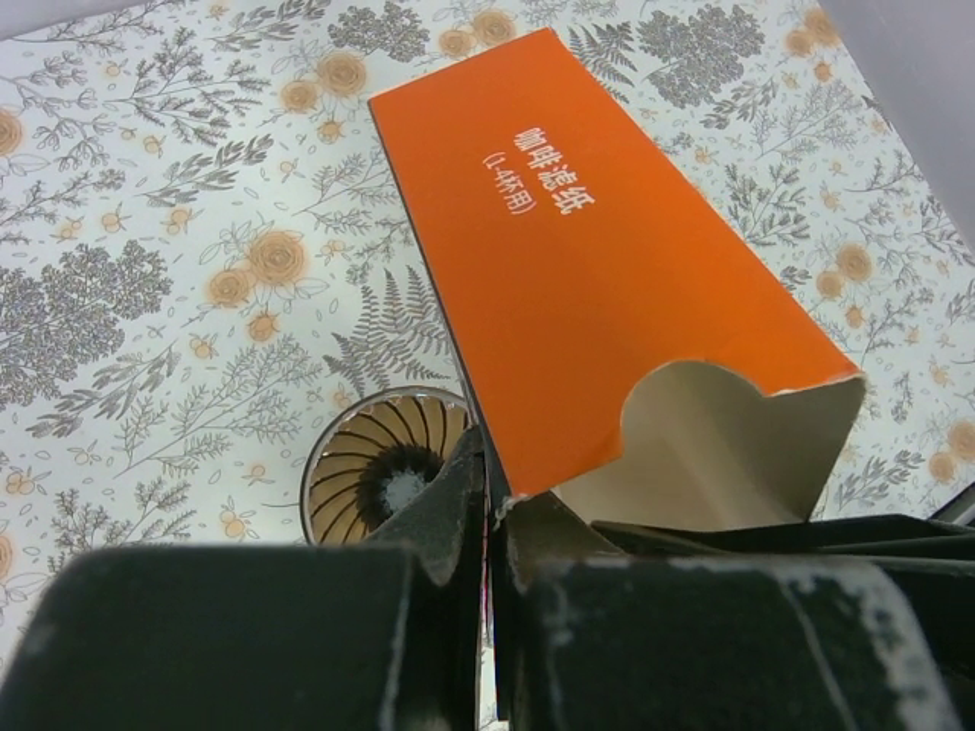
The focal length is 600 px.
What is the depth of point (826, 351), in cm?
9.0
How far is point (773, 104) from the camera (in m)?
0.596
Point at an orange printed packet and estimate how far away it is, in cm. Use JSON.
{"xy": [651, 379], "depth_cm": 9.4}
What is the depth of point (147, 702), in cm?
2.9
